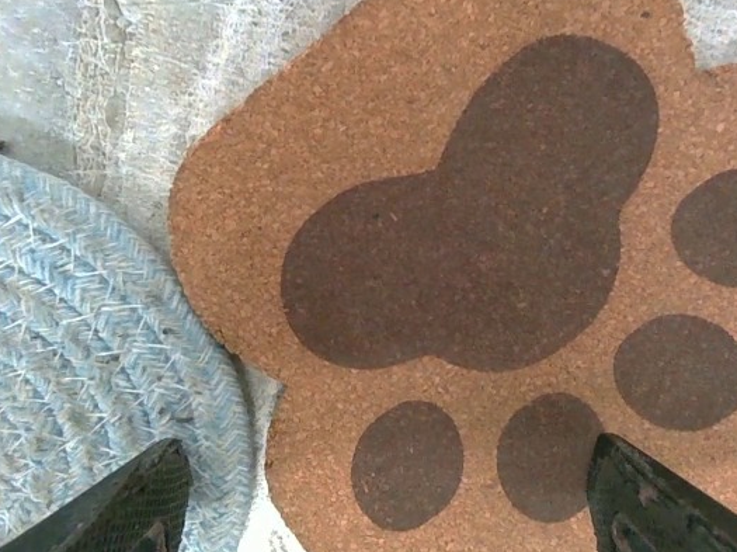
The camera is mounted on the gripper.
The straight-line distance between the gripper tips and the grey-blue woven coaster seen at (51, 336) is 6 centimeters.
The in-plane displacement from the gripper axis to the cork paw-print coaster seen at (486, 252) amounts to 2 centimeters right and 4 centimeters up.
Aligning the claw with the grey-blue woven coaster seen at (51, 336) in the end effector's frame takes 6 centimeters left and 2 centimeters up.
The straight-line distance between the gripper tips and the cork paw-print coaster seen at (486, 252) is 4 centimeters.
